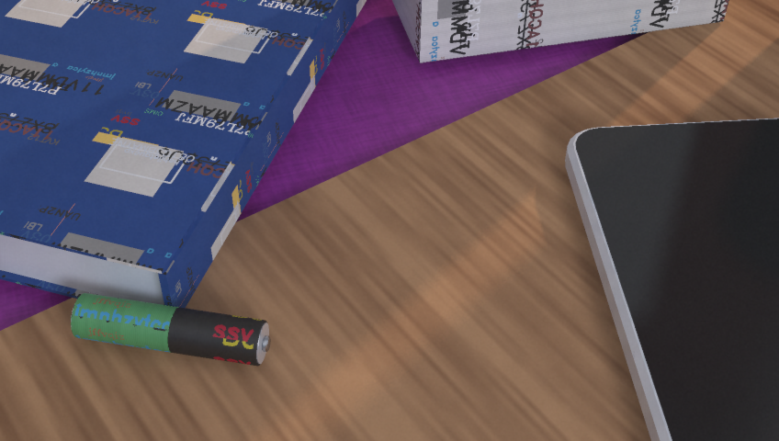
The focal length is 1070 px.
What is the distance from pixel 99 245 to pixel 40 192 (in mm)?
25

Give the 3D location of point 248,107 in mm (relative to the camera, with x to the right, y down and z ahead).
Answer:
(-37, -30, 284)

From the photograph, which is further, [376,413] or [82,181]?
[82,181]

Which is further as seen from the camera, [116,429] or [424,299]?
[424,299]

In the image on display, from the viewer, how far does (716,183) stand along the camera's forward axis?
279mm

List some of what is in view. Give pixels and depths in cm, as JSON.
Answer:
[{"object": "battery", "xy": [171, 329], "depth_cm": 24.0}]

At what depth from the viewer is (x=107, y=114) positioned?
28.1 centimetres

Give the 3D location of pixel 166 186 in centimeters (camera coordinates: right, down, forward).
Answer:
(-5.4, -0.8, 26.2)

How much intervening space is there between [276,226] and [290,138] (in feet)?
0.128

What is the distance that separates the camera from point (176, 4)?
0.319m

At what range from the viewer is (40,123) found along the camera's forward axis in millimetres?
278

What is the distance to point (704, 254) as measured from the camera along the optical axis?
261mm

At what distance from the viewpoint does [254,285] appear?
0.263m

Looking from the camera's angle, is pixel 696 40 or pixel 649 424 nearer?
pixel 649 424

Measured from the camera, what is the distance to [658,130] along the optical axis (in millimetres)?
294

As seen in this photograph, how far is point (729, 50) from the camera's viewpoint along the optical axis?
33.6 centimetres

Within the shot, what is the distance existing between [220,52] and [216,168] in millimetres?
49

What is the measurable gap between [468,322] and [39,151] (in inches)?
4.57
